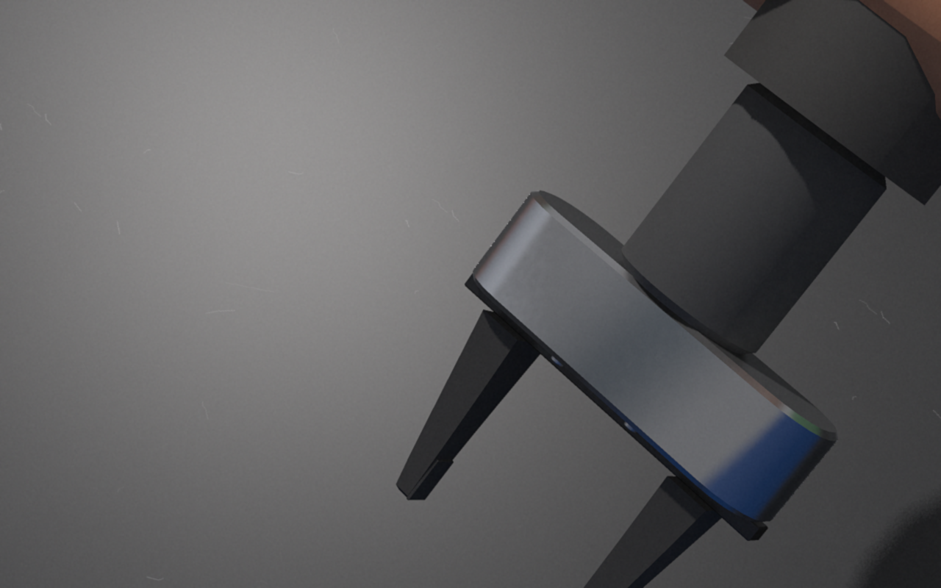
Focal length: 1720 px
> From where this photo was taken, how far away is the surface at (16, 172)? Report lengths in inches.
The depth is 32.7 inches.
> Find the distance between the surface at (152, 239) and the camera. Report lengths in inches.
Maybe 32.1 inches.
> Could you estimate how much farther the surface at (260, 48) is from the camera than the surface at (670, 530)? Report lengths in inches.
The surface at (260, 48) is farther by 12.1 inches.
> I want to know how far the surface at (512, 380) is from the camera. Report lengths in inches.
Maybe 23.7 inches.
